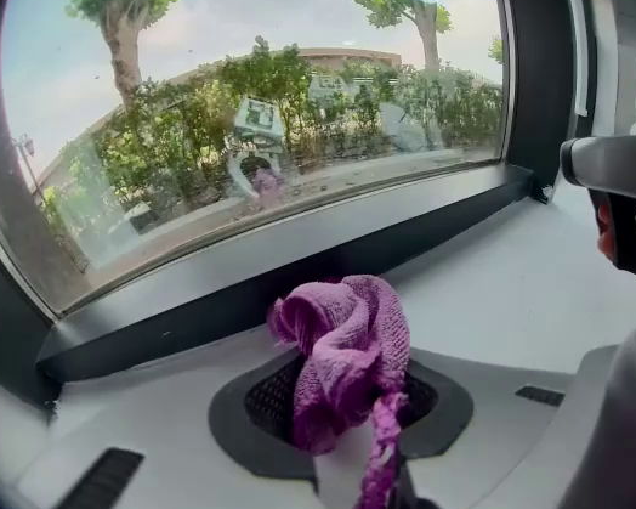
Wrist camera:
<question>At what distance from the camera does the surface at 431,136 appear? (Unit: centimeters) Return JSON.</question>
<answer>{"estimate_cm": 20.1}</answer>
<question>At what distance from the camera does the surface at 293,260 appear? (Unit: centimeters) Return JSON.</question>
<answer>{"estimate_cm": 12.7}</answer>
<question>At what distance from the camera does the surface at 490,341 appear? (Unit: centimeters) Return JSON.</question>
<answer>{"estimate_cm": 9.6}</answer>
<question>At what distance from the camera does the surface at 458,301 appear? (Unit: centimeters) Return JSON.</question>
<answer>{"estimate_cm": 12.8}</answer>
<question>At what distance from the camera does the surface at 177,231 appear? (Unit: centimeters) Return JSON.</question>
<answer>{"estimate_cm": 16.8}</answer>
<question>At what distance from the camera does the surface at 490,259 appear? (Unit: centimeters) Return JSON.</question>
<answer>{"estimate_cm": 15.0}</answer>
